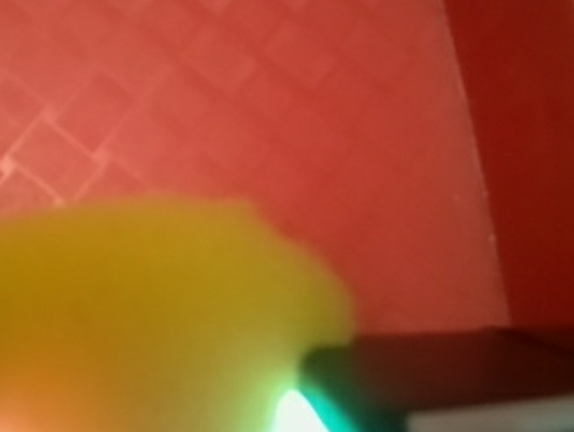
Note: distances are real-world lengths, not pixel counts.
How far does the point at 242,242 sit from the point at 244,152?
0.038ft

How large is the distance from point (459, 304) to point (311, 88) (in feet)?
0.113

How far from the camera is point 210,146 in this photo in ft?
0.240

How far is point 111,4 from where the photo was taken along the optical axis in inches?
2.76

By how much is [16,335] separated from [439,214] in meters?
0.057

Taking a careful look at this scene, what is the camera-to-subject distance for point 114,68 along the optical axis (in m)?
0.069

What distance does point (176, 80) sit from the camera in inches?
2.85

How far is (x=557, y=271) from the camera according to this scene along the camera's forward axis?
0.080m

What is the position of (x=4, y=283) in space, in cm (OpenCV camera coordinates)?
(-3.1, 0.8, 6.1)

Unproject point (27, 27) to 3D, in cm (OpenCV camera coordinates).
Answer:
(-3.0, -2.3, 6.6)

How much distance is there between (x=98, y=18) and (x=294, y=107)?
2.7 cm

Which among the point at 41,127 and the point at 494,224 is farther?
the point at 494,224

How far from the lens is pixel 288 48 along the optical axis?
0.259 ft

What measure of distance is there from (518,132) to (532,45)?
0.011 m

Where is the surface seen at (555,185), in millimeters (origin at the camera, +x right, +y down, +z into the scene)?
(33, -4, 79)

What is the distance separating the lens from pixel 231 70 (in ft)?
0.248

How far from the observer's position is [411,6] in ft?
0.286

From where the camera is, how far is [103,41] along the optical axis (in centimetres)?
6.9
